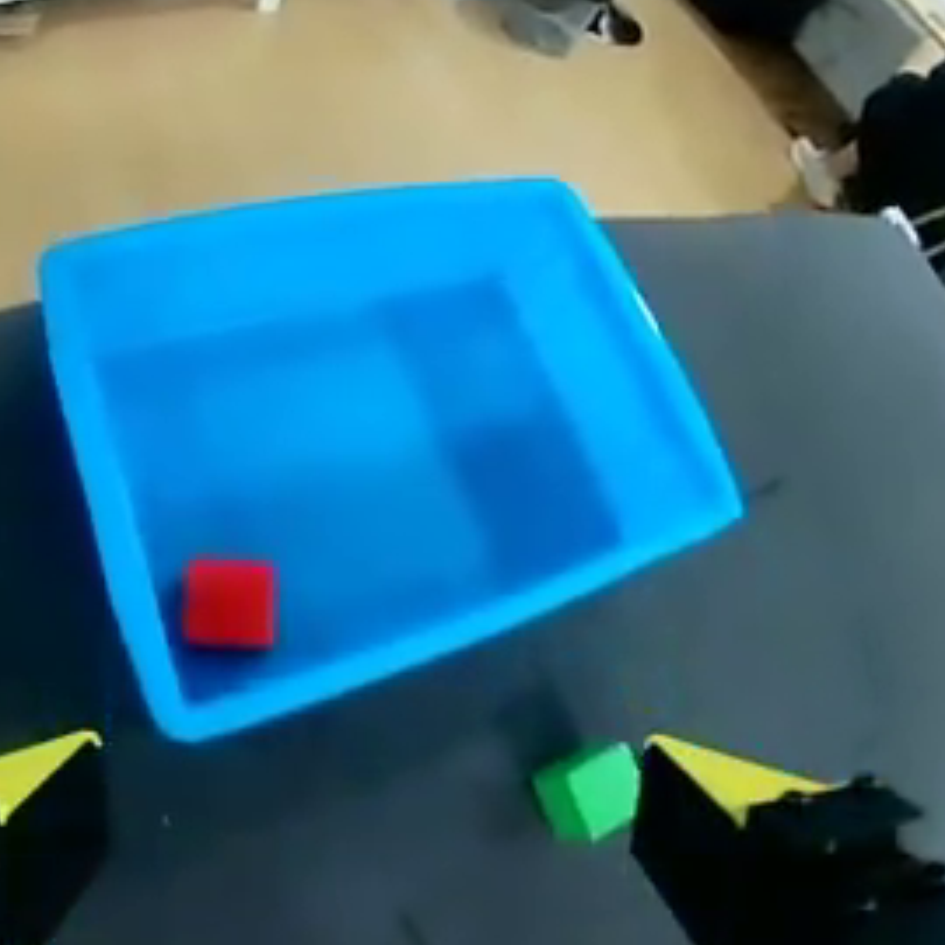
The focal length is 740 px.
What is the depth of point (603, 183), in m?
1.515
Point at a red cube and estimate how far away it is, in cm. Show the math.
Pixel: (229, 603)
Endpoints: (180, 605), (274, 605)
Size in pixels = 274 - 180 = 94 px
Physical size: about 3.1 cm
Distance from the camera = focal length * physical size / size in pixels = 740 * 3.1 / 94 = 24.4 cm
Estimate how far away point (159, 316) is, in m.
0.274
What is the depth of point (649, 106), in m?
1.711
